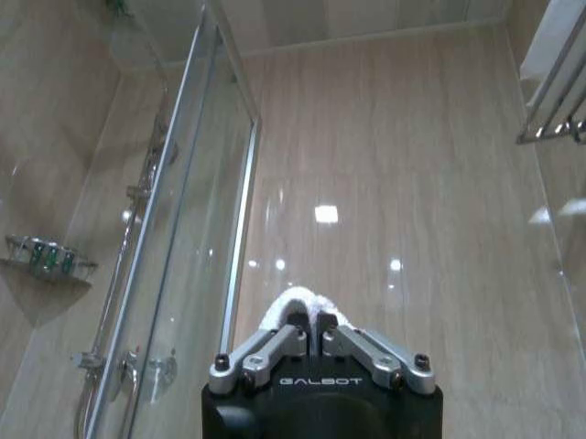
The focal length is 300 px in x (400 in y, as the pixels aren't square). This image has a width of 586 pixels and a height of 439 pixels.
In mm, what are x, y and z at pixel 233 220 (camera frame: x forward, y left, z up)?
(1122, 235, 11)

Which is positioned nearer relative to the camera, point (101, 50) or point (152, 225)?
point (152, 225)

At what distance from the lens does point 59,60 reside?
1323 millimetres

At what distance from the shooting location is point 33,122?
3.986 ft

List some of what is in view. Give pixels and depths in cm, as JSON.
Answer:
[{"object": "metal towel rack", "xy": [559, 98], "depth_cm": 70.3}]

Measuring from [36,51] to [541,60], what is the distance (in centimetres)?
175.2

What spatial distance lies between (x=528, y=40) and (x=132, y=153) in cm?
169.0

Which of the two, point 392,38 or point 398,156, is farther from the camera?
point 392,38

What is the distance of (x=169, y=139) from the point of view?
2.619 feet

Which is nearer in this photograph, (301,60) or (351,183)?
(351,183)

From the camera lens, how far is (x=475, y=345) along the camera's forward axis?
890 mm

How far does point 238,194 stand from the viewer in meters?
1.16

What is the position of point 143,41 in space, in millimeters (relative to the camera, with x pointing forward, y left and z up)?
(1492, 766, 692)

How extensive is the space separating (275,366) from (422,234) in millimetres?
996

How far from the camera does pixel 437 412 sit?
4.91 inches

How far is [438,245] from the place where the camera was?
100.8cm

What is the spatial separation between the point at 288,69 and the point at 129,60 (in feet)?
2.86

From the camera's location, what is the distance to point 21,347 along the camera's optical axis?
1.16 m
